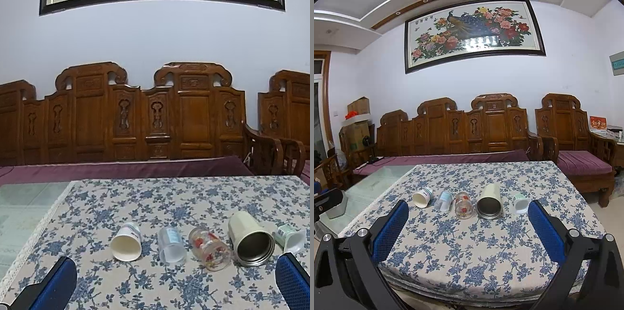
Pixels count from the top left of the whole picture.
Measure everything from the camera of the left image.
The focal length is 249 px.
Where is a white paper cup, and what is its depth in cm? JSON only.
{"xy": [126, 246], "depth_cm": 53.4}
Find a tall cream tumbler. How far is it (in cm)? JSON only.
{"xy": [249, 239], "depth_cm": 53.8}
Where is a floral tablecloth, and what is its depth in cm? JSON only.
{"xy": [177, 309], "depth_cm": 41.6}
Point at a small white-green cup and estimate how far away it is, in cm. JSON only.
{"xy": [292, 237], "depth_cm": 53.8}
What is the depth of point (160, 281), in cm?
48.6
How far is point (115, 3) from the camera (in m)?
1.339
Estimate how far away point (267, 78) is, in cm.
157.2
